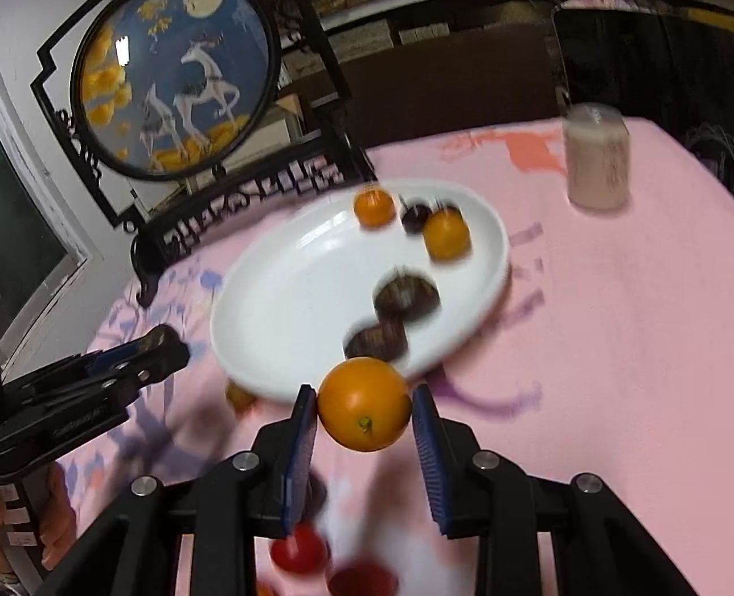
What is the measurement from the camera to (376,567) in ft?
0.403

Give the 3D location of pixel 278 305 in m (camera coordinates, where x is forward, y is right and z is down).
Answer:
(0.312, -0.080, 0.007)

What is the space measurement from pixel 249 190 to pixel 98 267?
1.055 meters

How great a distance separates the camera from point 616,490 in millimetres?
118

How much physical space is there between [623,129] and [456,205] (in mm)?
173

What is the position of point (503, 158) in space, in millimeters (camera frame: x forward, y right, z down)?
(391, 170, -176)

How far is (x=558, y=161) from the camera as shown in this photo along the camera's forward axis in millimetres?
349

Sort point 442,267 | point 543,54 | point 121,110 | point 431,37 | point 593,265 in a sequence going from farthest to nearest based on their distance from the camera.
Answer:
1. point 431,37
2. point 543,54
3. point 121,110
4. point 442,267
5. point 593,265

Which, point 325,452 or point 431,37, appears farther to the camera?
point 431,37

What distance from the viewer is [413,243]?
31.1 cm

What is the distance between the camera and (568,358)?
0.183 metres

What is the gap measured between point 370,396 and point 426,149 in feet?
1.477

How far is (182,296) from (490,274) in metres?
0.372

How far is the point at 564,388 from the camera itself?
0.563 feet

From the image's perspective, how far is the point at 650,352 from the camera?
0.159 metres

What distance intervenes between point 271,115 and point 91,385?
1.185 meters

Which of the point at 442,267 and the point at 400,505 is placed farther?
the point at 442,267

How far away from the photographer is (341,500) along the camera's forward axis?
0.171 metres

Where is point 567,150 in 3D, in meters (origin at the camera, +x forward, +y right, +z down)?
(0.259, 0.180, -0.134)

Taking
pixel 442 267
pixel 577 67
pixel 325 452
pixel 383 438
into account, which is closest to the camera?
pixel 383 438

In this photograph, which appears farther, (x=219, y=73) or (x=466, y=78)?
(x=466, y=78)

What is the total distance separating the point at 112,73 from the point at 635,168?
65.4 centimetres

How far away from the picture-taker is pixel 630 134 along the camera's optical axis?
343 millimetres
